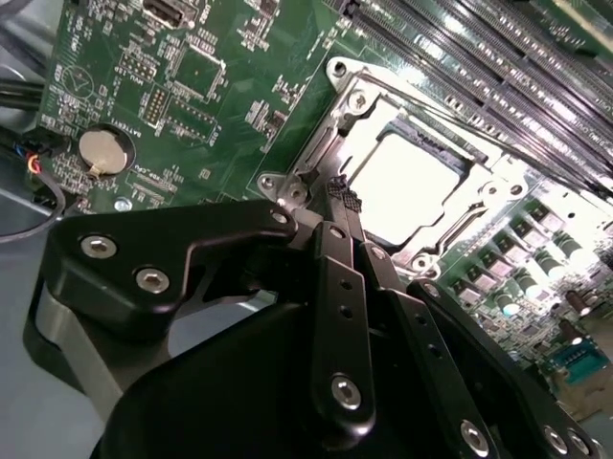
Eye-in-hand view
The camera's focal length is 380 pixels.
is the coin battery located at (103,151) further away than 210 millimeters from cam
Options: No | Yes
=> No
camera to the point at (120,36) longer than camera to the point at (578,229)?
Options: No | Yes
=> No
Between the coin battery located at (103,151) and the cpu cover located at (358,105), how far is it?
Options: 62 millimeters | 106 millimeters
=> 106 millimeters
